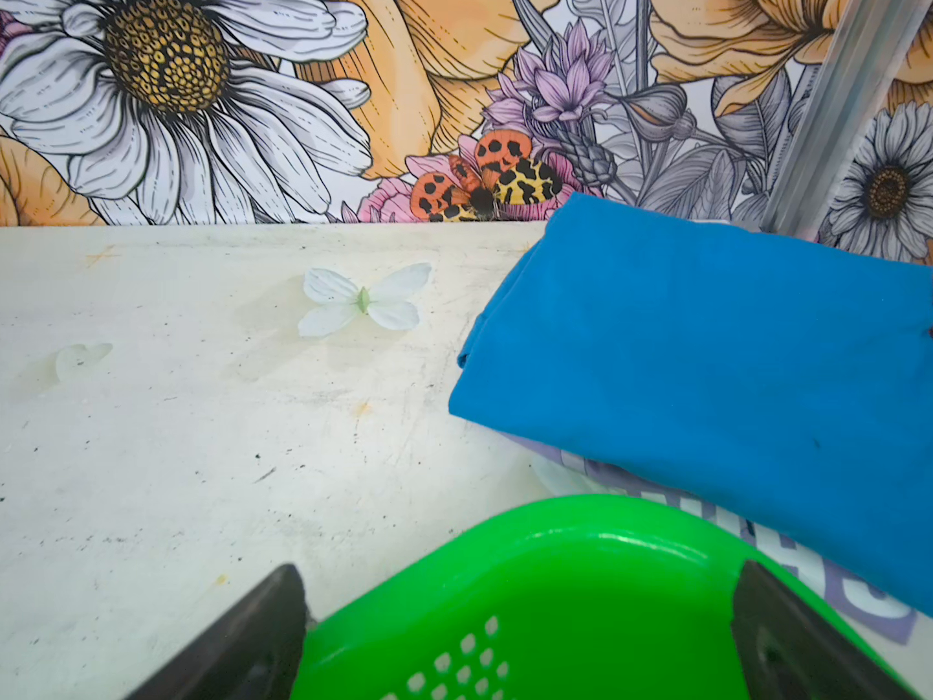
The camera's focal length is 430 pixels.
Query: How far does the TCP still need to travel forward to reach the level of the cloth @ 718,358? Round it.
Result: about 6 inches
Query: How far across, left or right, is the cloth @ 718,358 from the jaws? Round it.
Result: right by 4 inches
